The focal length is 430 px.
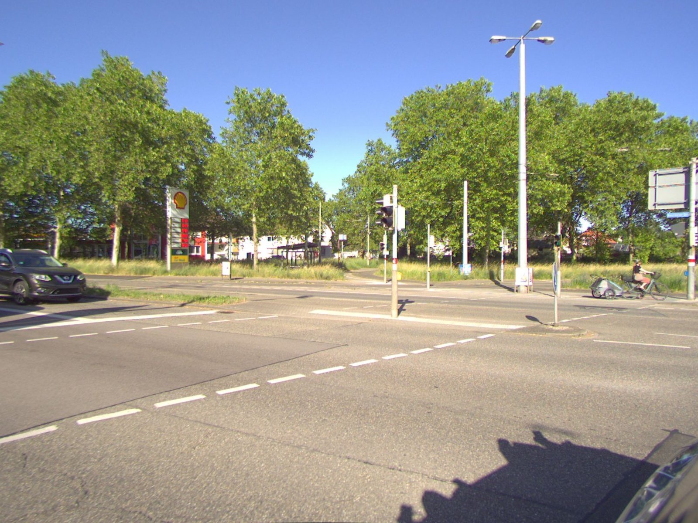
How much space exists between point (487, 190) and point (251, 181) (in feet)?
61.0

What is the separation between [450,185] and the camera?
4327 cm

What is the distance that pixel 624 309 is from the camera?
14.4 m

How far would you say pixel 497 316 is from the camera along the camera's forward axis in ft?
38.2

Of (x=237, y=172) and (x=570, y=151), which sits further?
(x=570, y=151)

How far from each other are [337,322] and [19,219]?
49181 millimetres

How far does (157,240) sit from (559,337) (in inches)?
2526

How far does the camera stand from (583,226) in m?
60.5

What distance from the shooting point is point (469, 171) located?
38470 millimetres

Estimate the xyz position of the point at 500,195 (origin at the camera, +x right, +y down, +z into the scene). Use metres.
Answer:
(13.06, -5.51, 38.33)

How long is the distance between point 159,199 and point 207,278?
13978 millimetres

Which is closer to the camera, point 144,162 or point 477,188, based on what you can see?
point 144,162

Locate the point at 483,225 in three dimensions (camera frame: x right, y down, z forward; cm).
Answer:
(1113, -289, 3670)

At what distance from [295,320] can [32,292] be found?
8.40 metres

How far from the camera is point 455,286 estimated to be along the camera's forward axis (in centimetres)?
2572

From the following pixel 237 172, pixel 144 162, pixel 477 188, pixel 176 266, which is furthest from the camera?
pixel 477 188

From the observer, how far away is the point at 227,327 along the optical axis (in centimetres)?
924

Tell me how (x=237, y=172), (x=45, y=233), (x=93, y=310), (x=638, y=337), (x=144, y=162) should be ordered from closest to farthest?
(x=638, y=337)
(x=93, y=310)
(x=144, y=162)
(x=237, y=172)
(x=45, y=233)

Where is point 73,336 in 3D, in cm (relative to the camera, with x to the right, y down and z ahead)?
(-524, 137, 796)

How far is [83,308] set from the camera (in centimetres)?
1181

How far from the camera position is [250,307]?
40.5ft

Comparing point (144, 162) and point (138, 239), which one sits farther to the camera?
point (138, 239)

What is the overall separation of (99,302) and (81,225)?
45.2 meters
